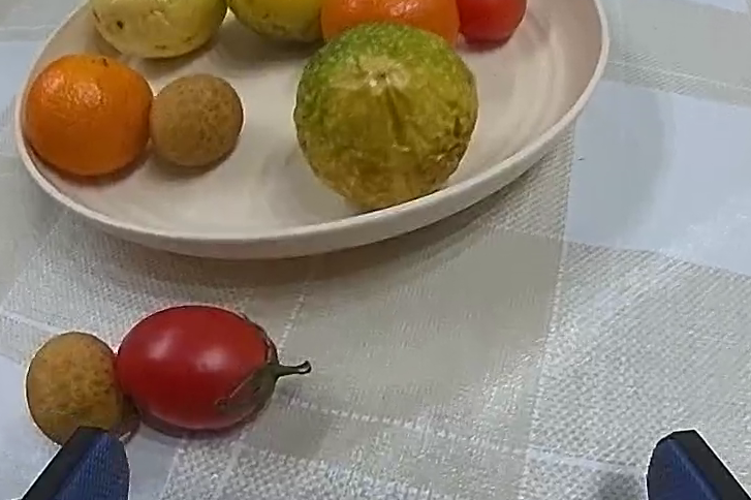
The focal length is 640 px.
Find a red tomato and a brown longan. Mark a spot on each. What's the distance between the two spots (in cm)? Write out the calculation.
Red tomato: pixel (195, 369), depth ≈ 12.9 cm
Brown longan: pixel (74, 384), depth ≈ 12.8 cm
Difference in the image plane ≈ 3.0 cm
Depth difference = 12.9 − 12.8 = 0.1 cm
Total distance = √(difference in the image plane² + depth difference²) = √(3.0² + 0.1²) = 3.0 cm
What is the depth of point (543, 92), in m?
0.199
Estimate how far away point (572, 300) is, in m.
0.158
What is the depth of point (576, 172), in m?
0.186
